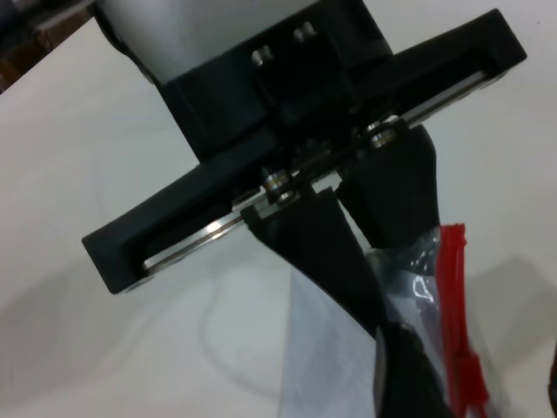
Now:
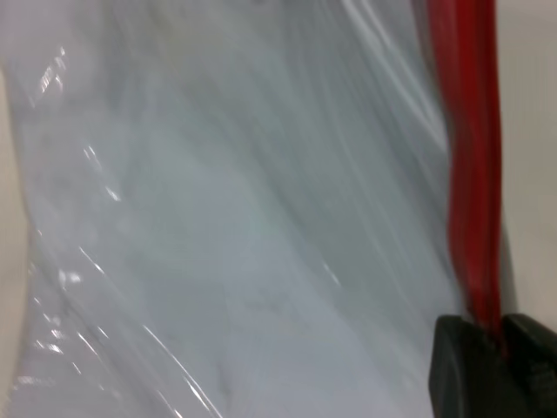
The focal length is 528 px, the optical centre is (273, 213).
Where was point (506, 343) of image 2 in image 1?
on the gripper
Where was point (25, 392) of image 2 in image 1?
out of view
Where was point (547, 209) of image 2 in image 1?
out of view
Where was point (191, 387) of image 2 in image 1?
out of view
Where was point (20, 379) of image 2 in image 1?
out of view
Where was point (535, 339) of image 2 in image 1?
on the gripper
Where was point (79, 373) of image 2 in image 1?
out of view
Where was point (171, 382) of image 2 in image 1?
out of view
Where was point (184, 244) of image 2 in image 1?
out of view
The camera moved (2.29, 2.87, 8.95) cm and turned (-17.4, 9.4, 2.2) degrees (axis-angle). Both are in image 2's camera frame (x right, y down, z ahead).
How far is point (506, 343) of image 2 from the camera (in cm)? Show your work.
Match in image 1: it moves with the camera, so can't triangulate
Estimated depth ≈ 12.2 cm
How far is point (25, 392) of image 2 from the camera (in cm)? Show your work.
Match in image 1: out of view, so can't triangulate
Estimated depth ≈ 24.7 cm
